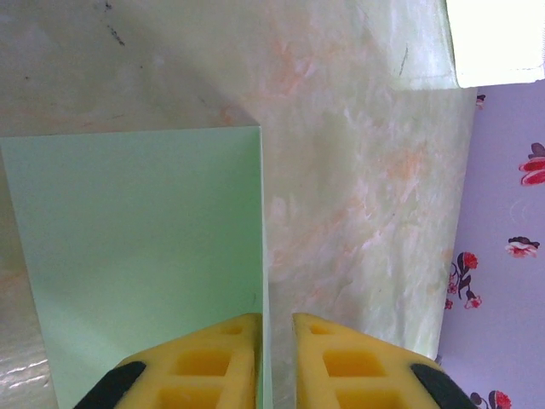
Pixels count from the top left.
Question: What's the z-distance of pixel (192, 316) from the camera, in inches?
Answer: 5.3 inches

Question: What is the true 3D distance from pixel (358, 175) to pixel (218, 339), in inches?
Answer: 7.6 inches

Question: Tell me the distance from the viewpoint to pixel (158, 81). Report lengths in inches.
Answer: 4.5 inches

Question: What's the z-distance of pixel (370, 62) from the camera, in inches?
Answer: 9.3 inches

Question: Which is farther out, pixel (494, 365) or pixel (358, 175)?
Answer: pixel (494, 365)

Question: Pixel (218, 339) is how far from the camera, in inches?
Answer: 2.9 inches

Question: Pixel (513, 270) — depth, in inches?
Answer: 22.4 inches

